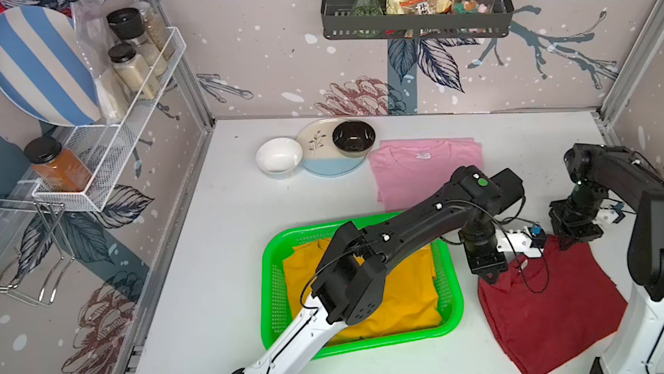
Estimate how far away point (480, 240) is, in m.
0.742
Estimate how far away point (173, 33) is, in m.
0.898
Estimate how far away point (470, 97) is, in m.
1.259
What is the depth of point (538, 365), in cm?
78.8
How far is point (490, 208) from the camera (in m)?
0.661
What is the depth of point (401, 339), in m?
0.744
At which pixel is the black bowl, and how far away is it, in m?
(353, 137), 1.146 m
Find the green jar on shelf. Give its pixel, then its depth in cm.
(367, 2), 92.0 cm
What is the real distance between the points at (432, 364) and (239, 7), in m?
0.906
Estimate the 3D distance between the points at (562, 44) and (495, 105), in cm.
24.7
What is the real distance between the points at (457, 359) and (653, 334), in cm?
36.1
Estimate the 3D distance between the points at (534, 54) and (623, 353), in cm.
78.4
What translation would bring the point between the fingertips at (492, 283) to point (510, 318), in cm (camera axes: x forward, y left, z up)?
1.0, -3.7, -7.3
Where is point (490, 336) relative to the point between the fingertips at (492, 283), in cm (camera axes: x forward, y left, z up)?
0.8, 0.3, -10.8
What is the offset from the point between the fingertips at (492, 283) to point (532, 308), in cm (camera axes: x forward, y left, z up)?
3.3, -9.1, -6.2
